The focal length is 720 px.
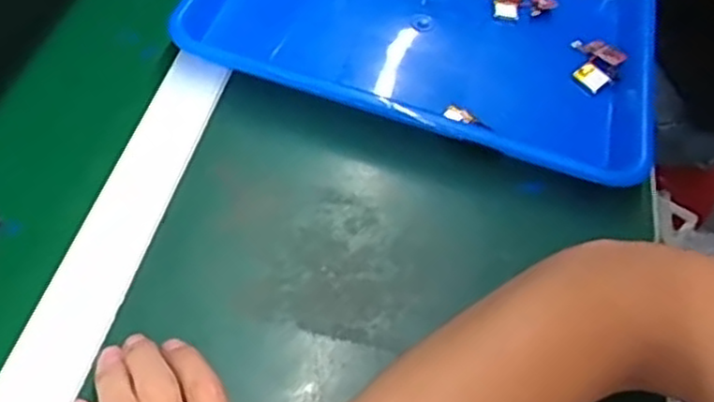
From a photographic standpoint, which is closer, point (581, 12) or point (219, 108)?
point (219, 108)

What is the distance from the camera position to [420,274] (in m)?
0.436

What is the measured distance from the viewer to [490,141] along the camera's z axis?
1.547ft

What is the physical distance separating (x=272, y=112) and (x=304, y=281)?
5.03 inches

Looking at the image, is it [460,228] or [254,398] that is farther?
[460,228]

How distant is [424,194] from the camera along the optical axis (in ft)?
1.535

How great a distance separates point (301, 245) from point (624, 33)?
0.320 m

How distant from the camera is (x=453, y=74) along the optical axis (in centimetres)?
53.9

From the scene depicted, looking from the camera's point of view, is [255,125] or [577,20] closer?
[255,125]

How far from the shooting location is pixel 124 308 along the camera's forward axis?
0.386 meters

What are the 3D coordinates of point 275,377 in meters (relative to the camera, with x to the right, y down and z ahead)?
(-0.044, 0.093, 0.386)

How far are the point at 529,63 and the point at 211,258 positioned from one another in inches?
11.60

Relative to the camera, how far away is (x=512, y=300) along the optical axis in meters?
0.346

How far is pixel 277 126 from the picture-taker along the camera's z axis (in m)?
0.476

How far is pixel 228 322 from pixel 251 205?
78 mm

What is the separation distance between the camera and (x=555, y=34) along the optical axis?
579 millimetres

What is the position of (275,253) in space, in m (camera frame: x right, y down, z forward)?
(-0.047, 0.030, 0.421)

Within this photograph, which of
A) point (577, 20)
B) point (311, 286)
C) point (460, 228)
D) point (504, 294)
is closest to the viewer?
point (504, 294)

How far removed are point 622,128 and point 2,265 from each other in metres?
0.427

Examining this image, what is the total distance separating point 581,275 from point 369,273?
0.122 metres

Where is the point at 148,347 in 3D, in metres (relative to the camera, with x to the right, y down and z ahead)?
(-0.103, 0.072, 0.352)

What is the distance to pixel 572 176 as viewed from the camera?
473mm

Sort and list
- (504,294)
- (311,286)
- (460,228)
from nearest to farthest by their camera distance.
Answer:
1. (504,294)
2. (311,286)
3. (460,228)
